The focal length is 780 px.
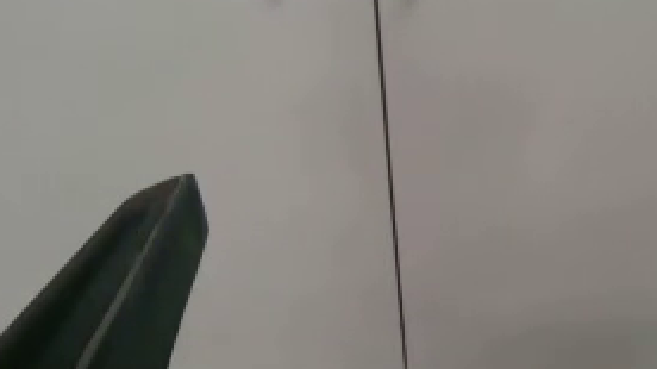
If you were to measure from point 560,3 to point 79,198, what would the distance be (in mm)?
371

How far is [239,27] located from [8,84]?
16.5 cm

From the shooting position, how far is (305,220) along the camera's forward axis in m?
0.590

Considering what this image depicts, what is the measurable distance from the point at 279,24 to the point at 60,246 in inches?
11.01

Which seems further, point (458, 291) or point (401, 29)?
point (458, 291)

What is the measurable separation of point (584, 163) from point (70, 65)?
1.132 feet

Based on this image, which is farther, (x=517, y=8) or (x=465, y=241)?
(x=465, y=241)

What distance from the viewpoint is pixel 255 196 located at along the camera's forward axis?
1.903 ft

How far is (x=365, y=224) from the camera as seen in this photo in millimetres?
587

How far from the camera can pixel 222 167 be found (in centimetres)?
56.7

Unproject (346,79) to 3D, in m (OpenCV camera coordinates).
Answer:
(0.013, -0.067, 0.506)

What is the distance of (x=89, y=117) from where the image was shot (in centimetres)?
55.3

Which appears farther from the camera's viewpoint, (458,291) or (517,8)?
(458,291)

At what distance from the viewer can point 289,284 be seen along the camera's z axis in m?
0.638

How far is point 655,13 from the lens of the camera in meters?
0.449

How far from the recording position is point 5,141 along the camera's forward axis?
576mm

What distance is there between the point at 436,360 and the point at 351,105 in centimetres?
28.0

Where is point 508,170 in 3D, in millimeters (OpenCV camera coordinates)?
(126, -11, 538)

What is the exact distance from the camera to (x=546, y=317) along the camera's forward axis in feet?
2.075

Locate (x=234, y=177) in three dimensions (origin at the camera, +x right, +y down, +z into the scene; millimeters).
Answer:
(-65, -5, 570)

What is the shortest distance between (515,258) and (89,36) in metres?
0.336
